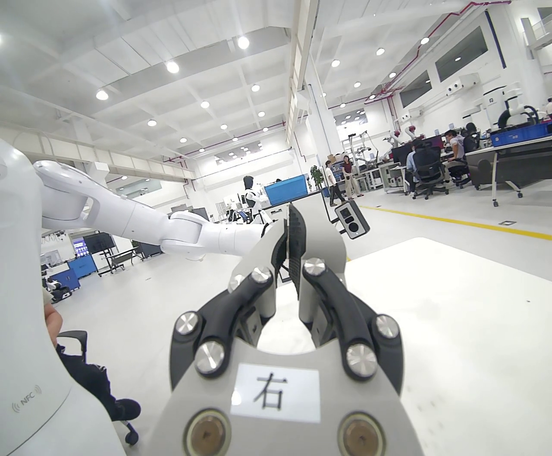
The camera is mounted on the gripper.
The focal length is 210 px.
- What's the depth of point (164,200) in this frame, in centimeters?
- 643.2 centimeters
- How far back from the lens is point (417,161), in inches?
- 155.3 inches
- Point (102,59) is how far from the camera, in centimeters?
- 312.7 centimeters
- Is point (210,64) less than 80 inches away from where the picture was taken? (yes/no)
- No
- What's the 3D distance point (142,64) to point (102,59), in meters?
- 0.622 meters
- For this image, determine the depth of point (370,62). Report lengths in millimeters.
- 5294 millimeters
